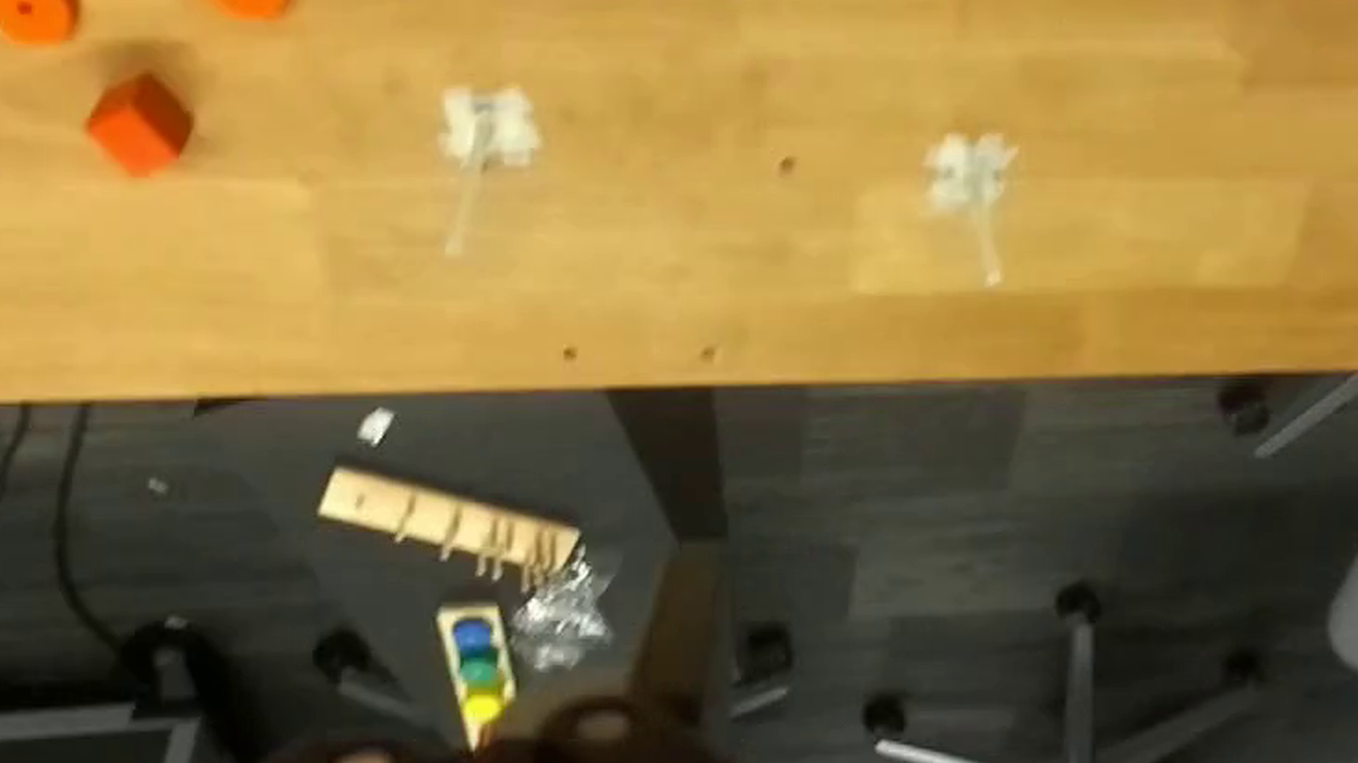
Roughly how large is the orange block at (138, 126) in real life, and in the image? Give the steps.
Real size ≈ 4.1 cm
Edge pixels: (109, 156), (172, 93)
Size in pixels = sqrt((172 - 109)^2 + (156 - 93)^2) = 89 px
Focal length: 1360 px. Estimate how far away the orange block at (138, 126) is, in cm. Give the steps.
Depth = focal length * real size / size in pixels = 1360 * 4.1 / 89 = 62.7 cm
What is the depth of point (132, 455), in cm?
172.3
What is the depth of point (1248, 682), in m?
2.25
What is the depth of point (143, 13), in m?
0.62
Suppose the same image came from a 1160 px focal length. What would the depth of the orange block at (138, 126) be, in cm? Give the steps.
Depth = focal length * real size / size in pixels = 1160 * 4.1 / 89 = 53.4 cm
